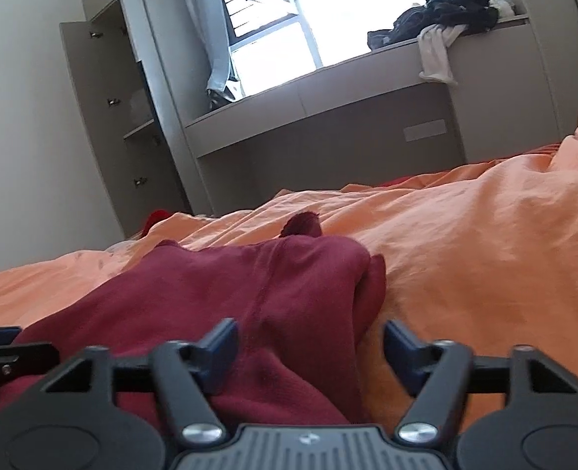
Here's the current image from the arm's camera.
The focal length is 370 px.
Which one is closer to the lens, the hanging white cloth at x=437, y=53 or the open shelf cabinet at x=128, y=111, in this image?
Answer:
Should be the hanging white cloth.
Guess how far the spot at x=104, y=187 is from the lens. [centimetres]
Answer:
The spot at x=104, y=187 sits about 198.6 cm away.
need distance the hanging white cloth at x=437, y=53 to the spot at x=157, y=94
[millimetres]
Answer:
Looks like 1364 mm.
